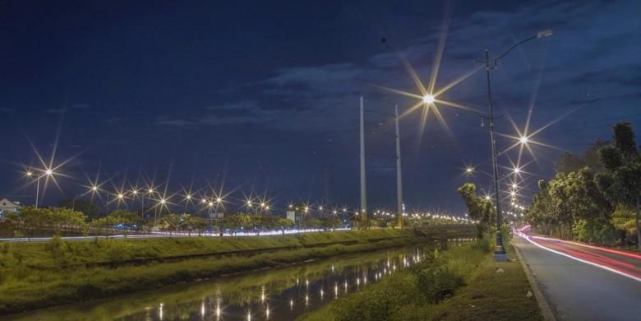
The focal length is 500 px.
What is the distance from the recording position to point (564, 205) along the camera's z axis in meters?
66.5

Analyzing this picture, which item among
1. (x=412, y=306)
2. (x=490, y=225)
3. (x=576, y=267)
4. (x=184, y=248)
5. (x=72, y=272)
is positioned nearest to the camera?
(x=412, y=306)

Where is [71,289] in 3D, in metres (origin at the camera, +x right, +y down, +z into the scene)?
(-14.46, 7.46, 28.77)

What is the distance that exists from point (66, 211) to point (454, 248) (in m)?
39.9

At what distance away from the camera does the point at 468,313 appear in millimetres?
13734

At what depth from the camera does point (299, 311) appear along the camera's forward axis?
25.2 metres

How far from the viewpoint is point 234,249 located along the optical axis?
53594 mm

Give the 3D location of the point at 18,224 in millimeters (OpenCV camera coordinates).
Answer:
(-33598, 7085, 55188)

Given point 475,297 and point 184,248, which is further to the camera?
point 184,248

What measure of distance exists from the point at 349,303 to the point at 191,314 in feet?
39.6

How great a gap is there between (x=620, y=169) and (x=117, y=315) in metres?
39.0

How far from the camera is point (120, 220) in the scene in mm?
62438

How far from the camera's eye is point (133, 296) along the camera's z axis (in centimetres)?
3116

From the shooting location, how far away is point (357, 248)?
7188cm

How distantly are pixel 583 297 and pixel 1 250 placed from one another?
111 ft

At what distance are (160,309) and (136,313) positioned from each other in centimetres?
133

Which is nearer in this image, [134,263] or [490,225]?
[134,263]

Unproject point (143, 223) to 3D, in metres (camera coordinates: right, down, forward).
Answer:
(-26.89, 9.54, 75.31)

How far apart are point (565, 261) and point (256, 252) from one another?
1322 inches

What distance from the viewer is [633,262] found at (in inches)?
1216

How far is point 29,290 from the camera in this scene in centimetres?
2738

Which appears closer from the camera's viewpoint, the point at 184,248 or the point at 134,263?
the point at 134,263

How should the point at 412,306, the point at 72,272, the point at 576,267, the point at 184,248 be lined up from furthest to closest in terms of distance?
the point at 184,248 > the point at 72,272 > the point at 576,267 > the point at 412,306
